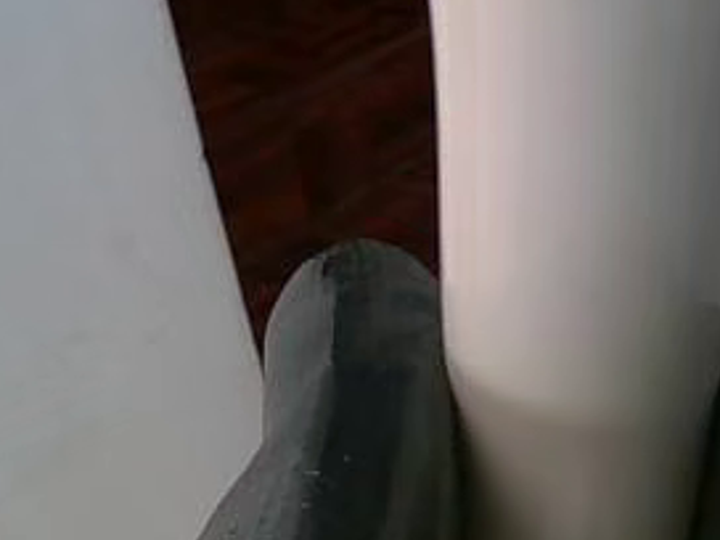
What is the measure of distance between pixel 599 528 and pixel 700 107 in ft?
0.11

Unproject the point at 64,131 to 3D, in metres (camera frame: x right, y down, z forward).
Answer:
(-0.107, -0.051, 0.408)

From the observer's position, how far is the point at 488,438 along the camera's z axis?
0.07 metres

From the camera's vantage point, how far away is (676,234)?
0.07 meters

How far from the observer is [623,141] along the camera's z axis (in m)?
0.06

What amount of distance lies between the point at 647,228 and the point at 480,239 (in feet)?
0.04

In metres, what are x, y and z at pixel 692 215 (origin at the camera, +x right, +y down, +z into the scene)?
(0.020, -0.003, 0.065)

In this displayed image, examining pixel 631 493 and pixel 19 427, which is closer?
pixel 631 493

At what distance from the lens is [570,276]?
67mm

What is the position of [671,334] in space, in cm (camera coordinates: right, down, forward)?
(2.0, 0.4, 6.9)

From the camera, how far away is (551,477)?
75mm

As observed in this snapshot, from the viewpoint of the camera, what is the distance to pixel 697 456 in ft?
0.26

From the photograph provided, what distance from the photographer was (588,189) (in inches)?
2.50

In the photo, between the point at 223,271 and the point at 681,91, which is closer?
the point at 681,91

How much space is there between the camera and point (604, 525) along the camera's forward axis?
0.08 metres

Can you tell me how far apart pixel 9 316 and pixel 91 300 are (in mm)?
34

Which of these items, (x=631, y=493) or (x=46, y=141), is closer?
(x=631, y=493)

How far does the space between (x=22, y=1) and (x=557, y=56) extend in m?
0.36

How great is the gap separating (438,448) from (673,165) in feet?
0.08

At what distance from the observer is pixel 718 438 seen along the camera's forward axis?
0.248 feet

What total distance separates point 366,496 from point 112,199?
38.1 centimetres
